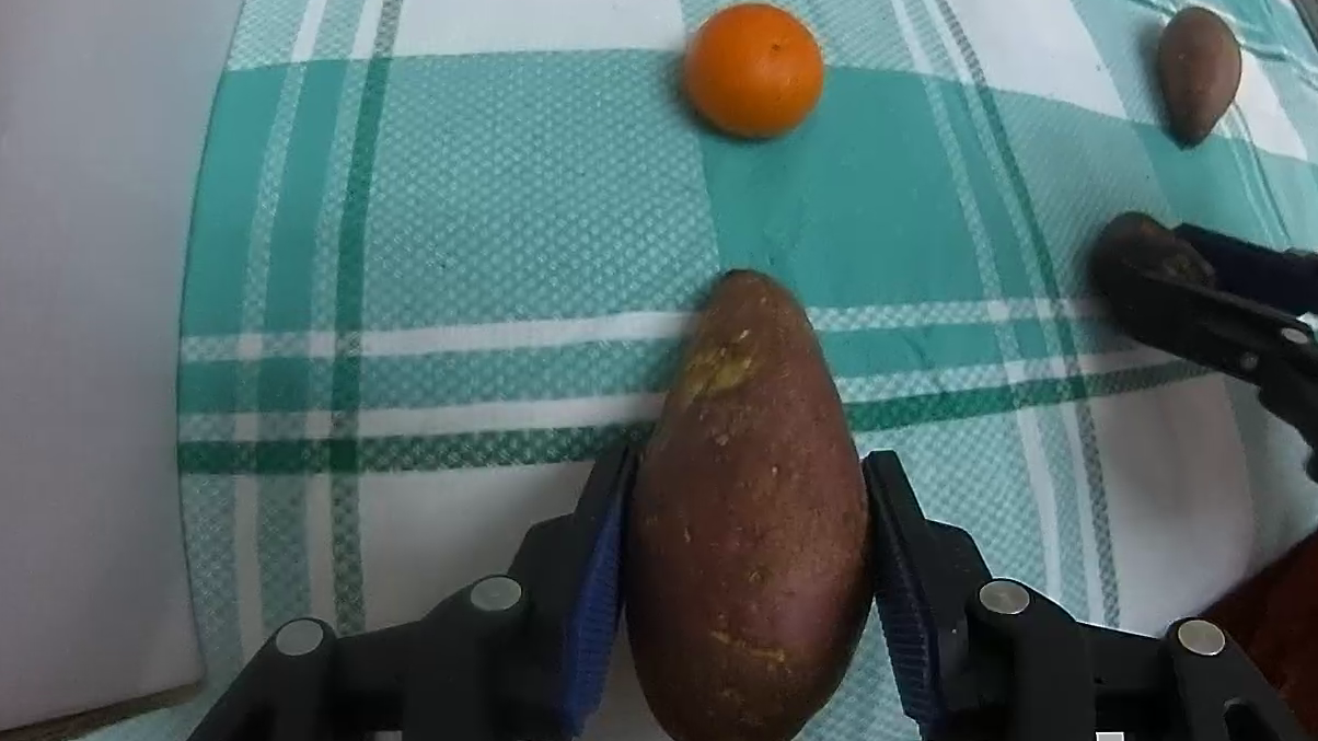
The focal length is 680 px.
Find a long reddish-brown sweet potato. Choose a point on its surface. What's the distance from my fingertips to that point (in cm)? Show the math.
Where the fingertips would meet: at (743, 470), depth ≈ 13.1 cm
Long reddish-brown sweet potato: at (749, 523), depth ≈ 9.2 cm
Ahead = object depth - fingertip depth = 9.2 - 13.1 = -3.9 cm
Right of the fingertips ≈ 0.1 cm
Down from the fingertips ≈ -0.2 cm
Straight-line distance = sqrt(ahead^2 + right^2 + down^2) = sqrt((-3.9)^2 + 0.1^2 + (-0.2)^2) = 3.9 cm
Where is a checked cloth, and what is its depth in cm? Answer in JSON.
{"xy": [535, 184], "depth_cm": 14.1}
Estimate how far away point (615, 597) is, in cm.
9.6
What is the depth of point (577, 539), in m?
0.090
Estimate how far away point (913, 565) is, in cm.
8.7
